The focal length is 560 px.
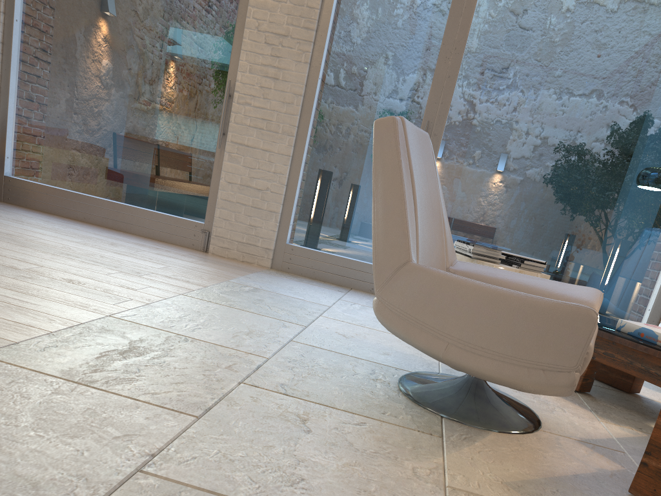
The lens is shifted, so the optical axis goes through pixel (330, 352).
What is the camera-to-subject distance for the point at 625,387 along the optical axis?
3.08m

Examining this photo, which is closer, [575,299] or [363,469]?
[363,469]

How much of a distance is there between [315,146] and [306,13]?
2.99ft

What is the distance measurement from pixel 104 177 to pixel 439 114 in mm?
2795

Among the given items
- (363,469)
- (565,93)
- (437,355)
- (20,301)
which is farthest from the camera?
(565,93)

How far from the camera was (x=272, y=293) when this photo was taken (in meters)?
3.59

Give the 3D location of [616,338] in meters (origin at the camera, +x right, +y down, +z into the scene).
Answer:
(1.34, -0.07, 2.64)

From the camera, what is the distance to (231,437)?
150cm

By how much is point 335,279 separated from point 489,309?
2.92m

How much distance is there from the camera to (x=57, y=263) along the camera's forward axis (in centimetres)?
306

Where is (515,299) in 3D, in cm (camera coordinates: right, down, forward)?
(55, -16, 167)

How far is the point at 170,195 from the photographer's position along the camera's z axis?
4.70 m

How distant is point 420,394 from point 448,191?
264 cm

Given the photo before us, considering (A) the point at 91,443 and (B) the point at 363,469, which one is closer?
(A) the point at 91,443

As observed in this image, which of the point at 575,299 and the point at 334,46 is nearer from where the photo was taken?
the point at 575,299

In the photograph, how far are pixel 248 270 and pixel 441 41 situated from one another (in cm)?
218

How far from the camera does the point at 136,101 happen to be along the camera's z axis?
4.57 m

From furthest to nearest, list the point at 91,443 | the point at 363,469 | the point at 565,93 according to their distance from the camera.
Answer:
the point at 565,93
the point at 363,469
the point at 91,443

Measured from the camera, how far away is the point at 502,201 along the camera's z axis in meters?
4.26

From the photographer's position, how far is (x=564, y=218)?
4213mm

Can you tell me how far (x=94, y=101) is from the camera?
4631mm

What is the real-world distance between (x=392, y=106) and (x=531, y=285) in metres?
2.43

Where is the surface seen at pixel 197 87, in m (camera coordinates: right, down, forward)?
(-1.05, -2.10, 4.46)
